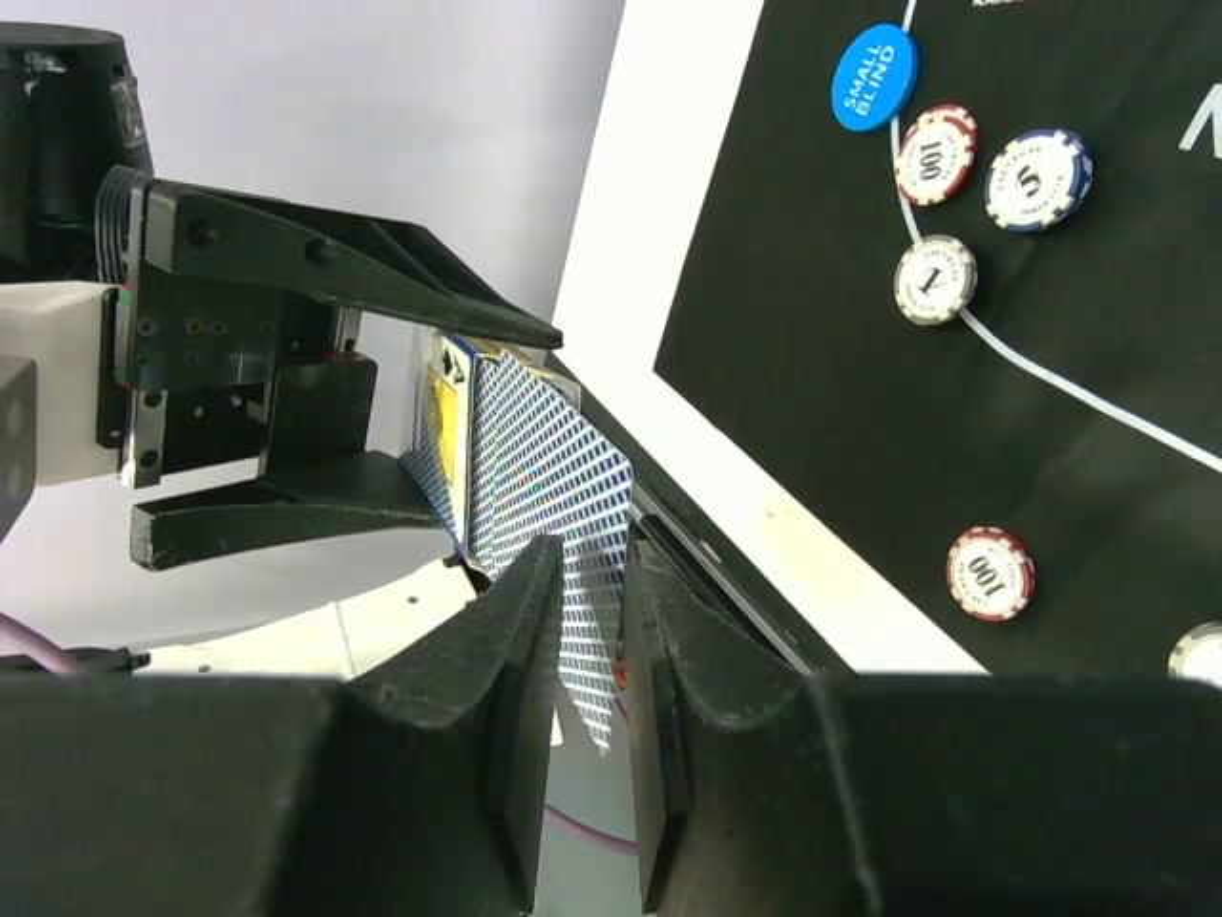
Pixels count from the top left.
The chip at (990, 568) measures 3.9 centimetres across.
